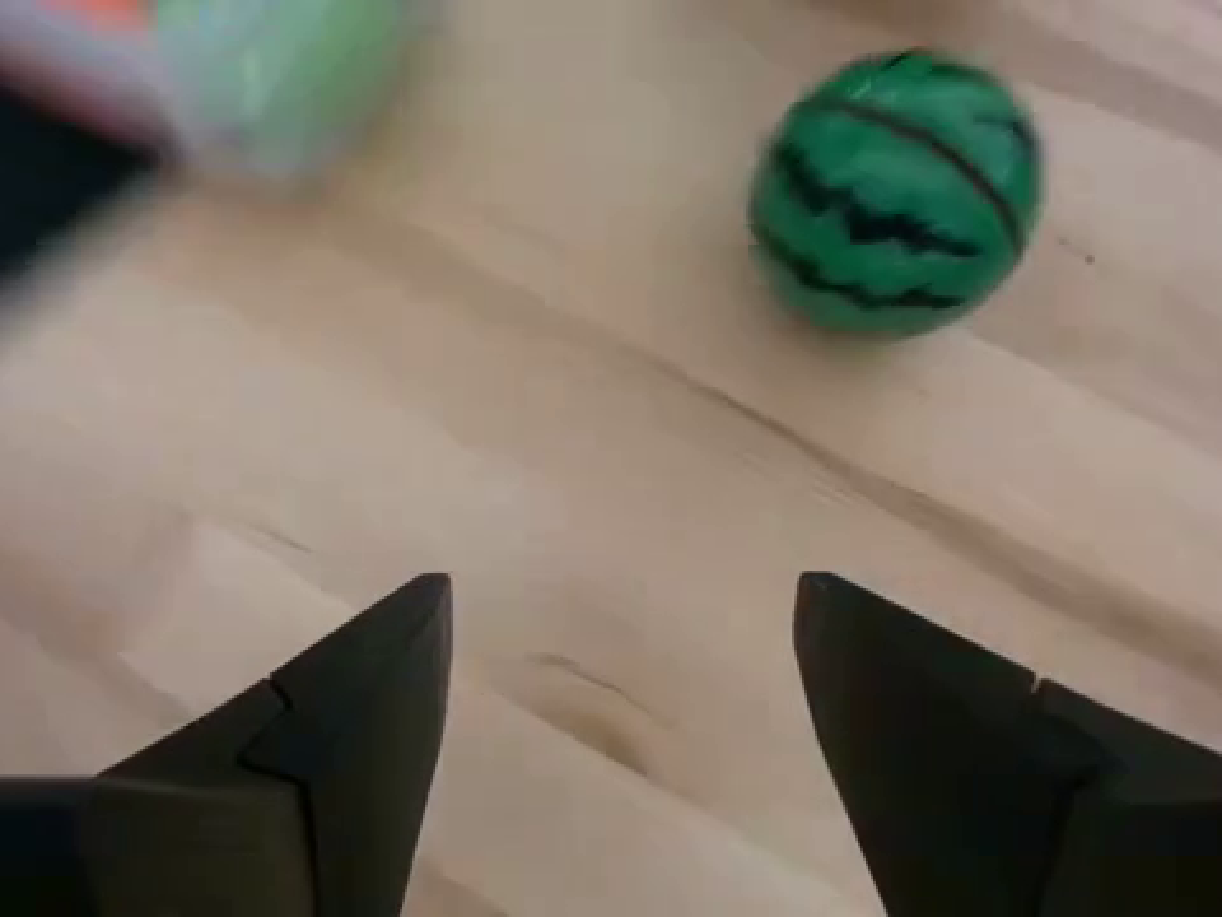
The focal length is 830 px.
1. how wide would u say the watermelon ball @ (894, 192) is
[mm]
54 mm
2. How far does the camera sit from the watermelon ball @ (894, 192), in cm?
15.4 cm
